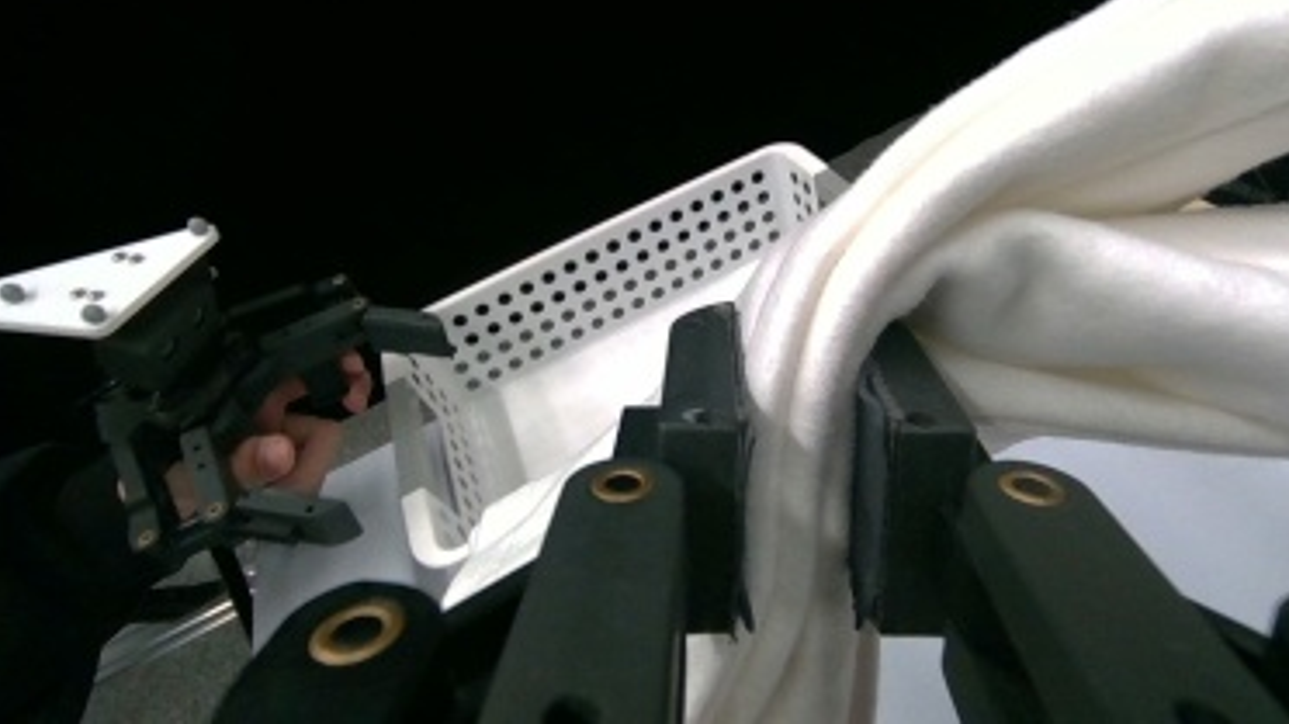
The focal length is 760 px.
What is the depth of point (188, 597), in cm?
131.3
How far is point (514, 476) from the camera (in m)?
0.42
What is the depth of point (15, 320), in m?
0.26
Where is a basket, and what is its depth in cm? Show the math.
Position in the image: (504, 410)
Endpoints: (400, 469), (806, 151)
Size in the image = sqrt((806 - 400)^2 + (469 - 151)^2) = 516 px
True size ≈ 28.2 cm
Depth = focal length * true size / size in the image = 760 * 28.2 / 516 = 41.5 cm
